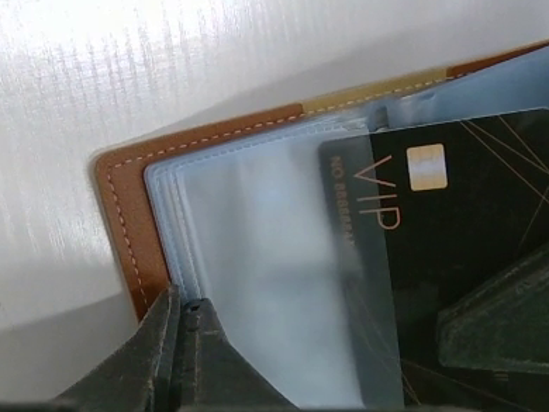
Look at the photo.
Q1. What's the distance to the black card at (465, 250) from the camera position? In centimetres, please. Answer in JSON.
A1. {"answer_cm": 14.8}

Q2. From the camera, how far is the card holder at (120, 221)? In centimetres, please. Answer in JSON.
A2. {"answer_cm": 13.9}

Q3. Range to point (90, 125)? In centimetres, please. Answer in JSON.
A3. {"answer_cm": 13.4}

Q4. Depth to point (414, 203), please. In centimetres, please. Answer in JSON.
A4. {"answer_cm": 14.8}

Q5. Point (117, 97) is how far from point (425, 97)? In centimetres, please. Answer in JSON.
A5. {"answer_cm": 8.6}

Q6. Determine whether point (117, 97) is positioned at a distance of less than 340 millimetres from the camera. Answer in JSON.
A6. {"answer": true}

